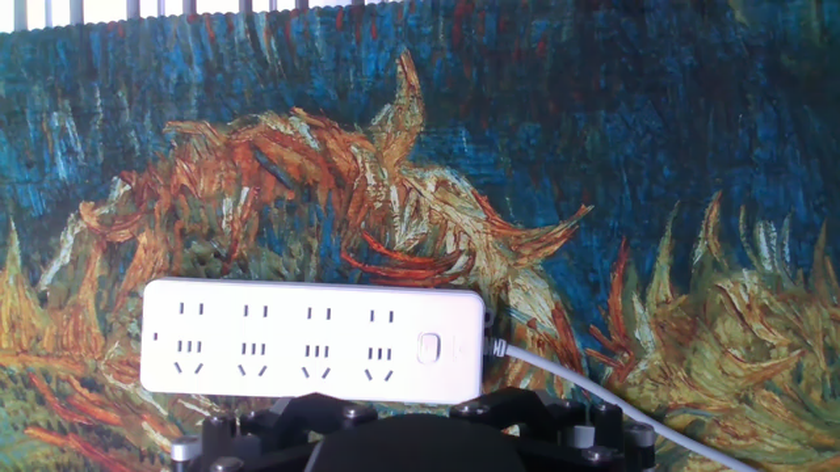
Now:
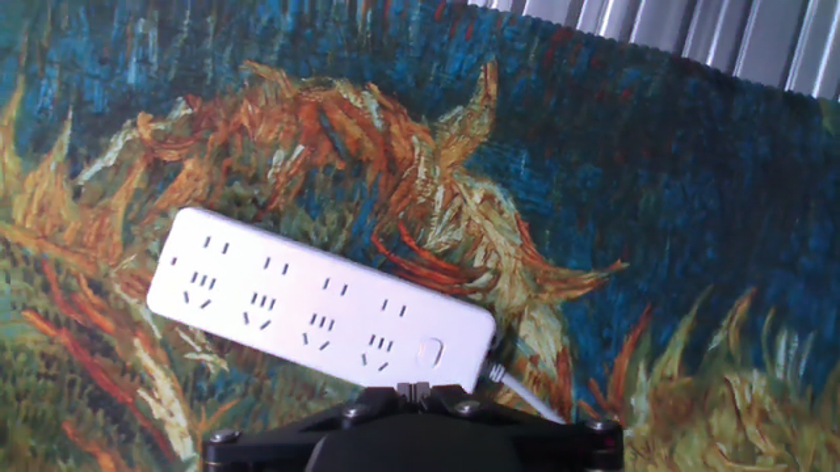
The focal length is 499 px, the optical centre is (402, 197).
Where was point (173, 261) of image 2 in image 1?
[155, 336]
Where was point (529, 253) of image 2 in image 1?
[497, 224]
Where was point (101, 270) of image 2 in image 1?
[90, 366]
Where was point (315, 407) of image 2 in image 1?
hidden
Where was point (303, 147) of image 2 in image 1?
[248, 188]
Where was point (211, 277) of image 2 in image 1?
[196, 341]
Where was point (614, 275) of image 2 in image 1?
[583, 221]
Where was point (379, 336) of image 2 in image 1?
[376, 347]
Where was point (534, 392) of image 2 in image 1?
[541, 354]
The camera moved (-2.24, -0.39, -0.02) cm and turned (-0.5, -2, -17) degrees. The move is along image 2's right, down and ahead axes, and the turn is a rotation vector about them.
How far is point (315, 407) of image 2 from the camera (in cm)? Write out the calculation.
In image 1: hidden, so can't triangulate
Depth ~ 42.7 cm
